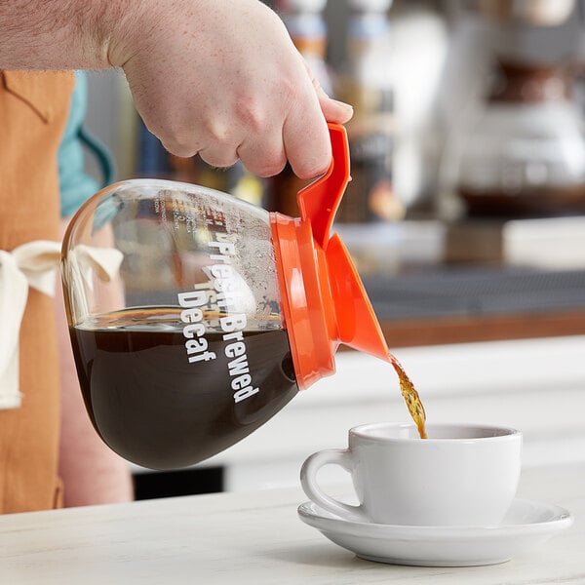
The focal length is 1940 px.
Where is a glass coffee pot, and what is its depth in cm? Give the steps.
Position in the image: (206, 312)
Edge pixels: (80, 376), (340, 242)
Span in pixels = sqrt((340 - 80)**2 + (376 - 242)**2) = 292 px
Physical span ~ 16.4 cm
Depth = focal length * physical span / span in pixels = 1940 * 16.4 / 292 = 109.0 cm
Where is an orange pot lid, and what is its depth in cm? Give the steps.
Position in the image: (323, 276)
Edge pixels: (327, 373), (329, 126)
Span in pixels = sqrt((329 - 327)**2 + (373 - 126)**2) = 247 px
Physical span ~ 13.7 cm
Depth = focal length * physical span / span in pixels = 1940 * 13.7 / 247 = 107.6 cm
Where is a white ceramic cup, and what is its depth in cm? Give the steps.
Position in the image: (423, 473)
Edge pixels: (300, 477), (519, 471)
Span in pixels = sqrt((519 - 300)**2 + (477 - 471)**2) = 219 px
Physical span ~ 12.1 cm
Depth = focal length * physical span / span in pixels = 1940 * 12.1 / 219 = 107.2 cm
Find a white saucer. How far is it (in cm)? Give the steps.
Position in the image: (443, 538)
Edge pixels: (302, 521), (571, 523)
Span in pixels = sqrt((571 - 302)**2 + (523 - 521)**2) = 269 px
Physical span ~ 14.5 cm
Depth = focal length * physical span / span in pixels = 1940 * 14.5 / 269 = 104.6 cm
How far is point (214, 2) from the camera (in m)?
1.06
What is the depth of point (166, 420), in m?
1.08
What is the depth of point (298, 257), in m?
1.08
